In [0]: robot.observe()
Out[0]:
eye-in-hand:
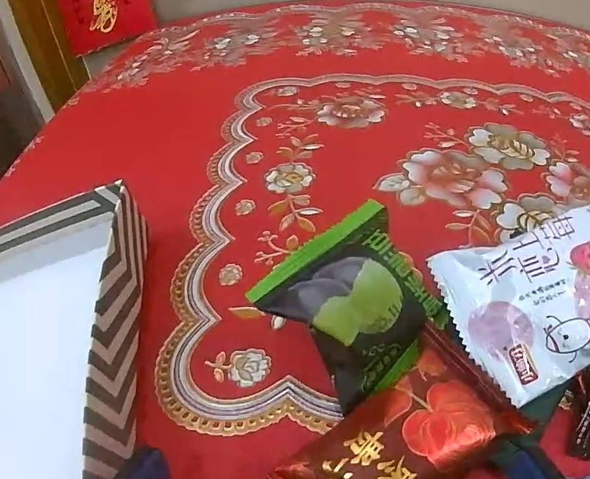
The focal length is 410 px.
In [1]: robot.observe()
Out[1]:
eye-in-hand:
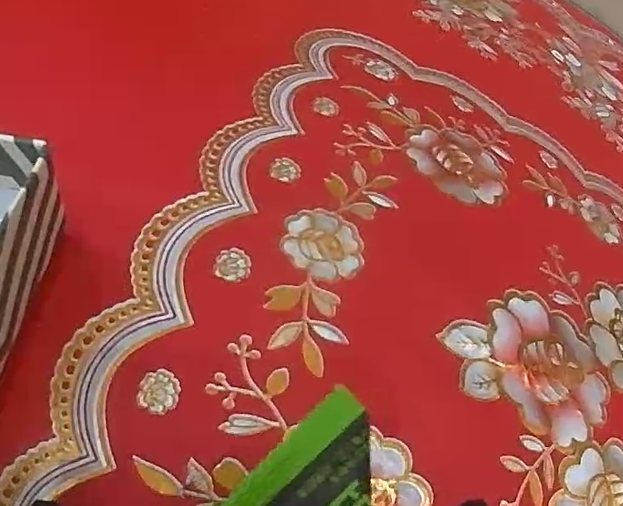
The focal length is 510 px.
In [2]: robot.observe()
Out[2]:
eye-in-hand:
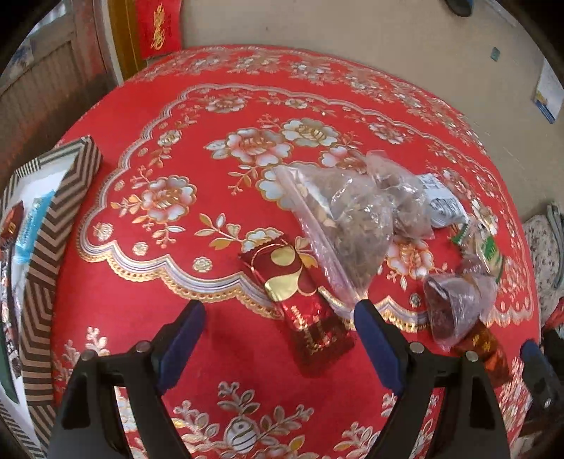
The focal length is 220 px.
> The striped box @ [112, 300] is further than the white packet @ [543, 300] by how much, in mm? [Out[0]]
29 millimeters
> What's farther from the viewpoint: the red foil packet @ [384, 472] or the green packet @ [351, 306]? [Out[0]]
the green packet
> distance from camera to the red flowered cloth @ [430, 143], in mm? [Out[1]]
213 millimeters
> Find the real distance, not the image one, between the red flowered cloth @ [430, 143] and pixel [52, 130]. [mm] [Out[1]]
150 millimeters
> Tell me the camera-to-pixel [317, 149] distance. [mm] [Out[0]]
244 millimeters
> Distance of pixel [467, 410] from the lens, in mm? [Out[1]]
148 millimeters
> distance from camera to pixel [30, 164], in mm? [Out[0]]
309 millimeters
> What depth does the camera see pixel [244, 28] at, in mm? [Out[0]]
456 millimeters
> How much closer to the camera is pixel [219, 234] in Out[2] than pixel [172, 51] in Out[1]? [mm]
63 millimeters
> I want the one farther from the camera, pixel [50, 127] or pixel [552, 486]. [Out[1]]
pixel [50, 127]
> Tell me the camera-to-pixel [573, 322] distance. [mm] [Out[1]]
183 millimeters
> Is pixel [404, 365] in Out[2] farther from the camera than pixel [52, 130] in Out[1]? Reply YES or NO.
NO
